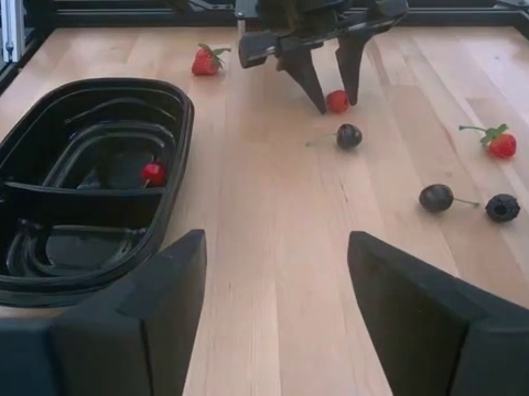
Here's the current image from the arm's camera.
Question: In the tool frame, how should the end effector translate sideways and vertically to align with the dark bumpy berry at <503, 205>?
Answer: 20.7 centimeters to the right / 5.3 centimeters down.

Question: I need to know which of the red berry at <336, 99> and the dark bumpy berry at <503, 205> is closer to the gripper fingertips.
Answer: The dark bumpy berry.

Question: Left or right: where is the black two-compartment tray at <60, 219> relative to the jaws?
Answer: Left.

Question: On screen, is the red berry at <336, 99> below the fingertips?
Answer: No.

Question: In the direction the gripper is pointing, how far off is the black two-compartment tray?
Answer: About 17.3 centimeters.

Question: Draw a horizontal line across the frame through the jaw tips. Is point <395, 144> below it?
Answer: No.

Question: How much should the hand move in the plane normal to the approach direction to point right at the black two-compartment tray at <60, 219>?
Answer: 16.2 centimeters to the left / 6.3 centimeters down.

